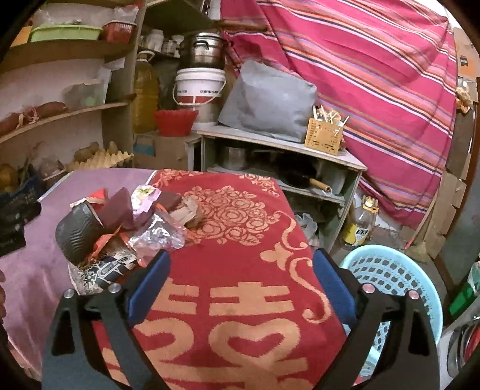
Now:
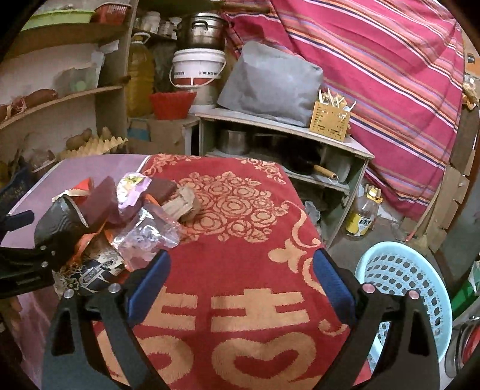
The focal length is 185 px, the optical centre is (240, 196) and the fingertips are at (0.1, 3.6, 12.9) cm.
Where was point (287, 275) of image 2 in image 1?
[276, 272]
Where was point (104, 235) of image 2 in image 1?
[119, 237]
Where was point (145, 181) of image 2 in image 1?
[156, 192]
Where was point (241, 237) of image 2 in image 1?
[237, 241]
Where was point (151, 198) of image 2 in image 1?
[161, 206]
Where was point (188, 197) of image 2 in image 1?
[192, 206]
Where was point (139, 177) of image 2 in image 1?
[151, 189]
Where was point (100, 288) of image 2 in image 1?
[116, 279]
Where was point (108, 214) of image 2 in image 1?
[123, 219]
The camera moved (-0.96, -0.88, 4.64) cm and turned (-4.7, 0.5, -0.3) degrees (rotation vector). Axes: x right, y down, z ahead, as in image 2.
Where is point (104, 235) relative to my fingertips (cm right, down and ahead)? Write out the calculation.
In image 1: (119, 237)
Lens distortion: too large to triangulate
Depth: about 19.1 cm
Right of the camera: about -17.9 cm
Down from the camera: about 5.1 cm
Offset = (right, down, depth) - fingertips = (-17.9, 5.1, 19.1) - (0.1, 3.6, 12.9) = (-18.0, 1.5, 6.2) cm
Between the fingers? no
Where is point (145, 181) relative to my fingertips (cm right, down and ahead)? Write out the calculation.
In image 1: (156, 192)
Lens distortion: too large to triangulate
Depth: about 22.4 cm
Right of the camera: about -12.7 cm
Down from the camera: about -2.1 cm
Offset = (right, down, depth) - fingertips = (-12.7, -2.1, 22.4) - (0.1, 3.6, 12.9) = (-12.8, -5.7, 9.5) cm
Between the fingers? no
